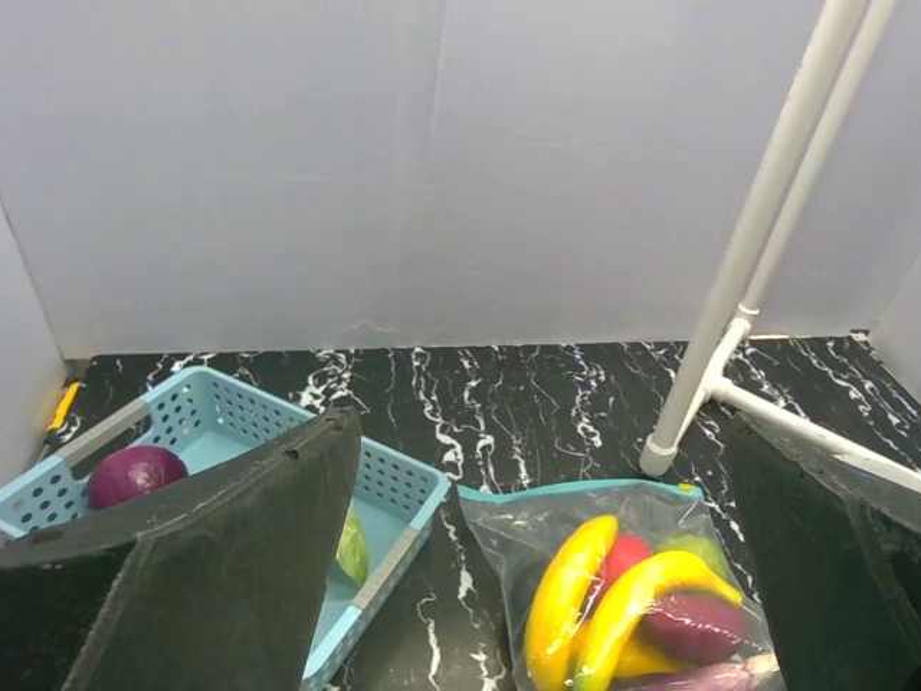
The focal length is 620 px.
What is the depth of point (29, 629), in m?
0.056
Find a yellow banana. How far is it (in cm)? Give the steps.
Location: (576, 562)
Endpoints: (536, 589), (581, 604)
Span in pixels = √((581 - 536)² + (604 - 589)²) = 47 px
Real span ≈ 3.7 cm
Depth = focal length · real span / span in pixels = 620 · 3.7 / 47 = 48.8 cm
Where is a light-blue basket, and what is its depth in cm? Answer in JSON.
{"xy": [212, 416], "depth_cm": 63.6}
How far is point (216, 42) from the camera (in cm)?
57.0
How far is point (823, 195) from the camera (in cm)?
88.3
